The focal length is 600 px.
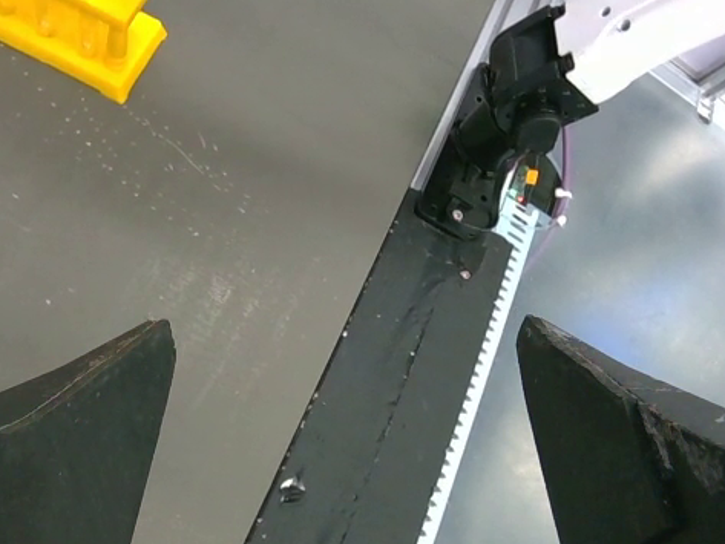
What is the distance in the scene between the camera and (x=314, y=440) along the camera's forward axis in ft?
1.419

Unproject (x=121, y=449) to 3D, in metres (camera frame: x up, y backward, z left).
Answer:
(-0.035, -0.115, 0.047)

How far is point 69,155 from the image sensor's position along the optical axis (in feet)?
1.385

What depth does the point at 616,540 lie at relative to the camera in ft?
0.317

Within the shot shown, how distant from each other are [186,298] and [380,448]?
181mm

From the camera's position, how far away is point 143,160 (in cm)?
44.4

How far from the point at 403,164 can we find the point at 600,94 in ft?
0.573

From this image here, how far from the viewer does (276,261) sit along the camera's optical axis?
1.522 ft

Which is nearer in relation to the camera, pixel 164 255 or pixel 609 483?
pixel 609 483

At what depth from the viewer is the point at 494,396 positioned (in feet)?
1.657

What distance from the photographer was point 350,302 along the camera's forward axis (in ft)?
1.570

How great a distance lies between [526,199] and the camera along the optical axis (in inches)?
23.14

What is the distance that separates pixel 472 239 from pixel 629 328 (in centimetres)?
18.7

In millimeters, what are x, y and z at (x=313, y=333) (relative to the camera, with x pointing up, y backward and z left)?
(-47, -458, 38)

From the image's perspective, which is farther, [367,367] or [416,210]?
[416,210]

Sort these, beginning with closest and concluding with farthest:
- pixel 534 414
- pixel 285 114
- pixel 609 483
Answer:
pixel 609 483 → pixel 534 414 → pixel 285 114

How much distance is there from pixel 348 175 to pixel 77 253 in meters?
0.226

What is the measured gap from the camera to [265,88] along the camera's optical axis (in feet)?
1.663

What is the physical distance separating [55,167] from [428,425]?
337mm

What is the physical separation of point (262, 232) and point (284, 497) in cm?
19.5

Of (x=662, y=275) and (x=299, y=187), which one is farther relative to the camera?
(x=662, y=275)

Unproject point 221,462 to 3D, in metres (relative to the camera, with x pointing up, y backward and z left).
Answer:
(-0.129, -0.404, 0.096)

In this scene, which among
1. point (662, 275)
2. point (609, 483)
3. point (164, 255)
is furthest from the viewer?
point (662, 275)
